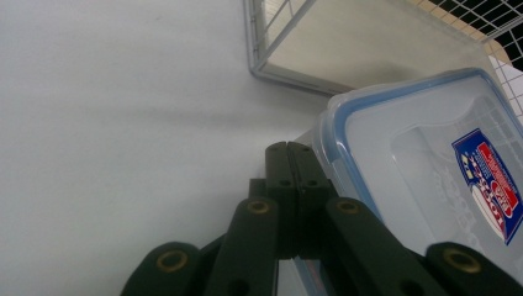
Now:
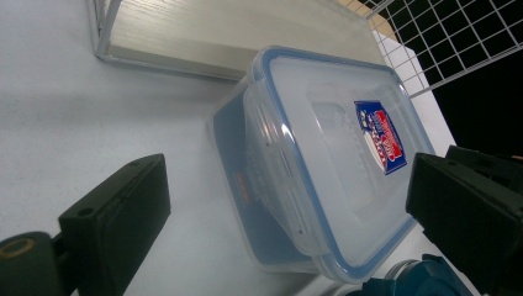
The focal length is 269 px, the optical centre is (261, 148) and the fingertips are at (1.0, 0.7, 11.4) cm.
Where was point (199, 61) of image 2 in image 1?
[329, 79]
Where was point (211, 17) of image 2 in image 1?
[340, 41]
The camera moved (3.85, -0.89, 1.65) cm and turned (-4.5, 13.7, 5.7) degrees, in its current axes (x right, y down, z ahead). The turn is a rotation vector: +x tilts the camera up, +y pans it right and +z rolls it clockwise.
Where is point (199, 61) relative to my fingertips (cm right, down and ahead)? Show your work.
Same point in image 1: (329, 79)
Lens distortion: small
Corrected for the turn = (329, 79) rotated by (4.5, -13.7, -5.7) degrees = (256, 55)
Disparity in x = 256 - 199 = 57 px
Pixels from centre = 256 - 261 = -5 px
Depth = (focal length · move right - pixels from centre · move ahead) / disparity = (269 · 3.85 - (-5) · 1.65) / 57 = (1035.65 - (-8.25)) / 57 = 1043.9 / 57 = 18.3 cm
Right of the camera = (x - centre x) · depth / focal length = (199 - 261) · 18.3 / 269 = -4.2 cm
Down from the camera = (y - centre y) · depth / focal length = (61 - 148) · 18.3 / 269 = -5.9 cm
Offset = (right, down, depth) - fingertips = (-4.2, -5.9, 18.3) - (1.0, 0.7, 11.4) = (-5.2, -6.6, 6.9) cm
Would the fingertips close on that exact spot? no
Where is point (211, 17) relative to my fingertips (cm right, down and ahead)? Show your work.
Same point in image 1: (340, 41)
Lens distortion: small
Corrected for the turn = (340, 41) rotated by (4.5, -13.7, -5.7) degrees = (263, 16)
Disparity in x = 263 - 211 = 52 px
Pixels from centre = 263 - 261 = 2 px
Depth = (focal length · move right - pixels from centre · move ahead) / disparity = (269 · 3.85 - 2 · 1.65) / 52 = (1035.65 - 3.3) / 52 = 1032.35 / 52 = 19.9 cm
Right of the camera = (x - centre x) · depth / focal length = (211 - 261) · 19.9 / 269 = -3.7 cm
Down from the camera = (y - centre y) · depth / focal length = (17 - 148) · 19.9 / 269 = -9.7 cm
Offset = (right, down, depth) - fingertips = (-3.7, -9.7, 19.9) - (1.0, 0.7, 11.4) = (-4.7, -10.4, 8.5) cm
Would the fingertips close on that exact spot? no
